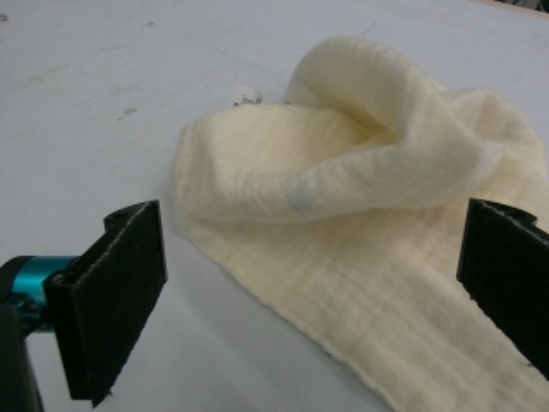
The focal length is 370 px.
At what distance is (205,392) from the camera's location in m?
0.132

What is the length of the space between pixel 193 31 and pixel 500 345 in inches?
12.86

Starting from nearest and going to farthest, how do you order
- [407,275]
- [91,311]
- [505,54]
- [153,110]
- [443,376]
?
[91,311] → [443,376] → [407,275] → [153,110] → [505,54]

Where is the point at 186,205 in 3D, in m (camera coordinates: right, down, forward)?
(-0.042, 0.000, 0.178)

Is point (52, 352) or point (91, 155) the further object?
point (91, 155)

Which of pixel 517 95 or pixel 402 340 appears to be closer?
pixel 402 340

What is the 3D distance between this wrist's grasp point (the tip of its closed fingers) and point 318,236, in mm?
66

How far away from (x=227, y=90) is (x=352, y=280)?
17.0cm

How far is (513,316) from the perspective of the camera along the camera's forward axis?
0.269 feet

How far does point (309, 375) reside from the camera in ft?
0.444

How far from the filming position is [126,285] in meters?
0.079

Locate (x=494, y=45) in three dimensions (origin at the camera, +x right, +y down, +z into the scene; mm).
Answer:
(185, -135, 312)

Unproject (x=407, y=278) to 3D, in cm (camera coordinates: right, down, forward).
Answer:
(5.7, 3.2, 16.1)

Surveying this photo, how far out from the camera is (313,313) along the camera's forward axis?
151 mm

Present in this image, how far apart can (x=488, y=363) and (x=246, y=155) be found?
0.428 feet

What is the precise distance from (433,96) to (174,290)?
13.1cm

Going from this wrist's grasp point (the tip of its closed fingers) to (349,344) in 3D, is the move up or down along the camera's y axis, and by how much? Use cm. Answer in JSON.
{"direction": "down", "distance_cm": 4.6}

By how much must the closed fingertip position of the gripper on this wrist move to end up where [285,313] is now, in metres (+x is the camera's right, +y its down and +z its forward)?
(-0.004, 0.037, 0.039)

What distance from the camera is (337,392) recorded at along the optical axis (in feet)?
0.431

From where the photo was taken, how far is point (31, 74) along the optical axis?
28.7 centimetres

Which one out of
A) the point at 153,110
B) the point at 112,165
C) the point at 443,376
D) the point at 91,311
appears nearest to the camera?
the point at 91,311

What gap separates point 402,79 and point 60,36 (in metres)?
0.322

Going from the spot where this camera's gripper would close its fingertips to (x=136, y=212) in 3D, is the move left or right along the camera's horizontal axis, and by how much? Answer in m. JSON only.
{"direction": "left", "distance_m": 0.041}

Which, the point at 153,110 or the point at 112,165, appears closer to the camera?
the point at 112,165

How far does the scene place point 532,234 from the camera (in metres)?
0.077

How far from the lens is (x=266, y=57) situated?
0.981 feet

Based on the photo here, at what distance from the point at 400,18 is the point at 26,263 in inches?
14.74
